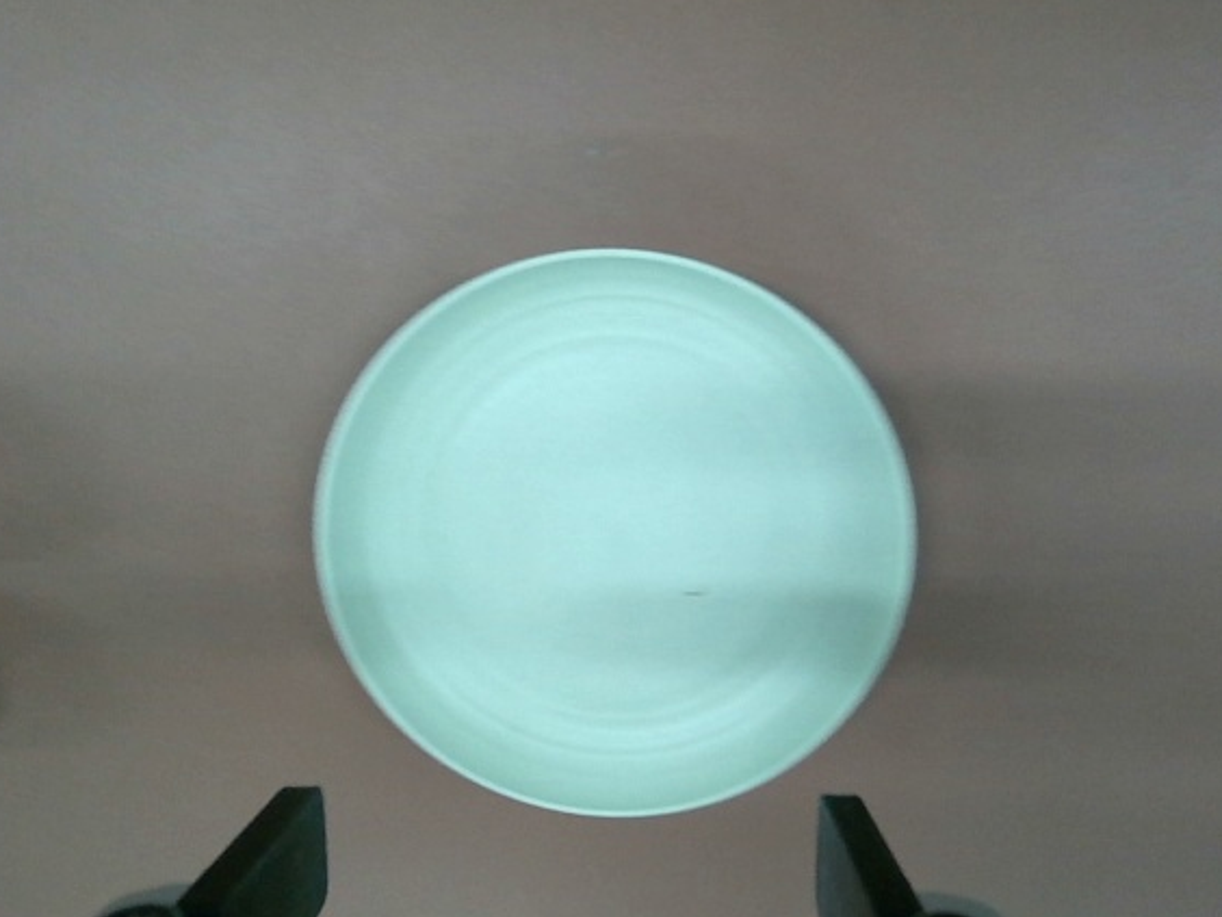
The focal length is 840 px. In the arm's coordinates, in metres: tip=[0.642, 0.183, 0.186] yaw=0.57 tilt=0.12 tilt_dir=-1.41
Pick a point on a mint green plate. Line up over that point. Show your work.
Mint green plate: pixel (616, 538)
Going straight down, the gripper lands at: (624, 550)
Gap right in the picture ≈ -0.003 m
Gap up in the picture ≈ 0.005 m
Picture right, in the arm's axes = (cos(yaw), sin(yaw)) = (cos(0.57), sin(0.57)) = (0.842, 0.540)
Picture up, in the arm's axes = (-sin(yaw), cos(yaw)) = (-0.540, 0.842)
Move = gap right × picture right + gap up × picture up = -0.003 × (0.842, 0.540) + 0.005 × (-0.540, 0.842) = (-0.005, 0.003) m
New position = tip + move = (0.642, 0.183) + (-0.005, 0.003) = (0.637, 0.186) m
Distance to move = √((-0.005)² + 0.003²) = 0.006 m
Lined up to begin with (within 0.02 m)? 0.006 < 0.02, so yes
